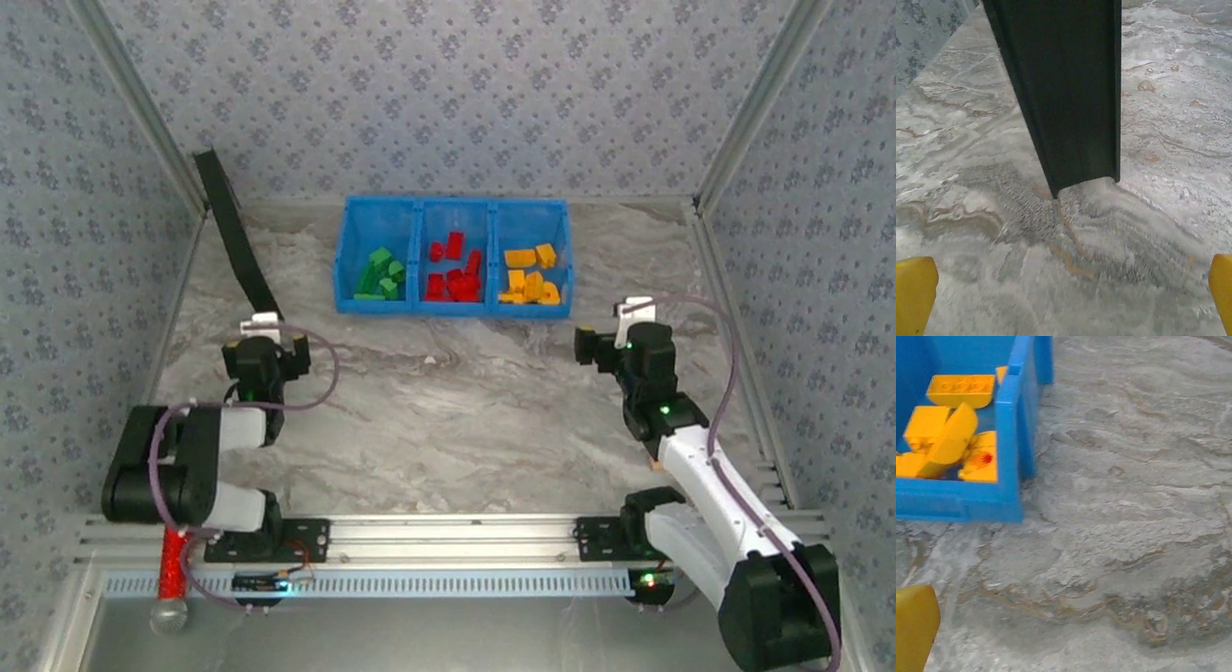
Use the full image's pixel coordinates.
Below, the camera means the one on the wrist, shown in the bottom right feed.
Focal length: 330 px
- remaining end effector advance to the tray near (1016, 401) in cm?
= 13.6
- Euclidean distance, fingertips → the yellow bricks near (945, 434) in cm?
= 20.6
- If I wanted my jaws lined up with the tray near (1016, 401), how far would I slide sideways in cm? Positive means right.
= -5.1
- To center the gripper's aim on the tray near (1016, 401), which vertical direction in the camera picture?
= up
